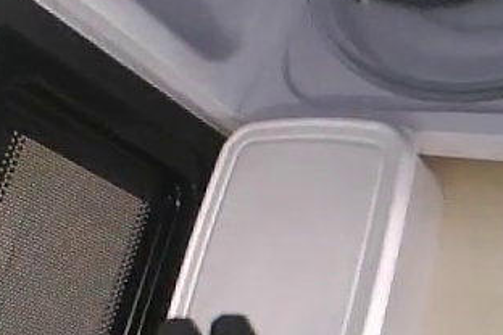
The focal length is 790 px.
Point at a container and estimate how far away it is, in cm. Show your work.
Pixel: (300, 260)
Edges: (188, 243), (421, 308)
Span in pixels = √((421 - 188)² + (308 - 243)²) = 242 px
Physical span ≈ 14.5 cm
Distance = focal length × physical span / span in pixels = 790 × 14.5 / 242 = 47.3 cm
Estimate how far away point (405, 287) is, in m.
0.423
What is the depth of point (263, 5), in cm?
52.9
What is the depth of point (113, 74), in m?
0.457
